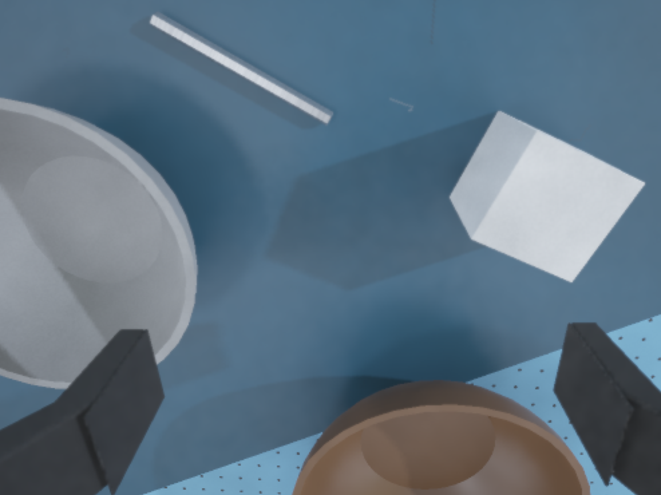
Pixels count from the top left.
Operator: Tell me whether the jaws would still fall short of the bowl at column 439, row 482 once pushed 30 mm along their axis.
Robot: yes
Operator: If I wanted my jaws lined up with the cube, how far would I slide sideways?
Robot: From here, 51 mm right.
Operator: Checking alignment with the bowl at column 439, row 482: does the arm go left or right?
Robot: Right for the bowl at column 439, row 482.
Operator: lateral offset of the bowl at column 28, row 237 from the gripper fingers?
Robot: Maybe 124 mm left.
